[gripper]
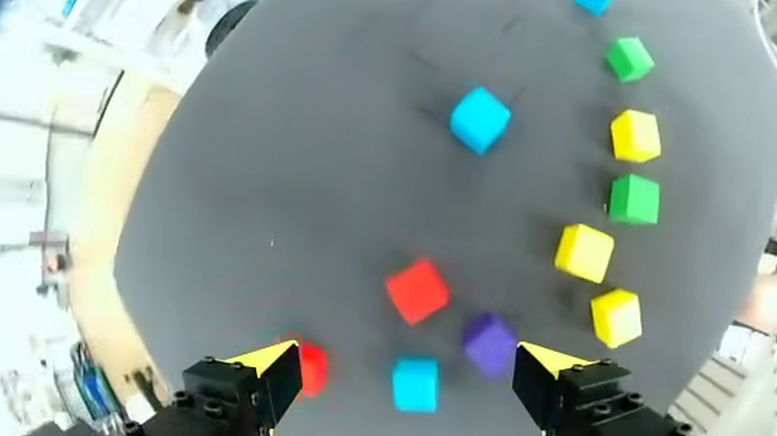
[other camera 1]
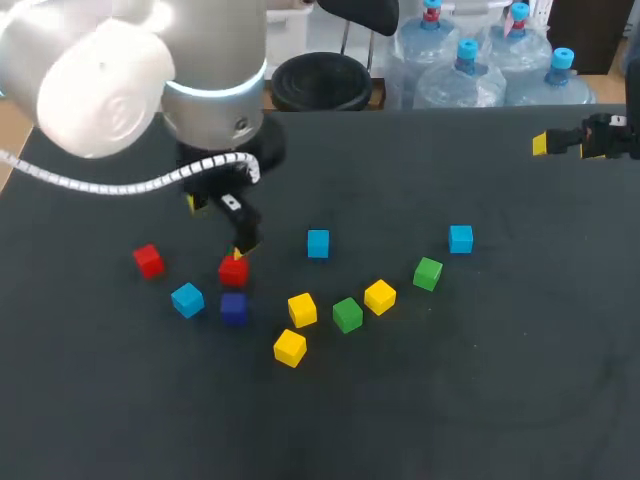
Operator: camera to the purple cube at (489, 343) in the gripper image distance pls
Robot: The camera is 18.3 centimeters from the purple cube at (489, 343) in the gripper image.
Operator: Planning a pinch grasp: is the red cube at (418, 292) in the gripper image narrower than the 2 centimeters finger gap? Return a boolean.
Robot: False
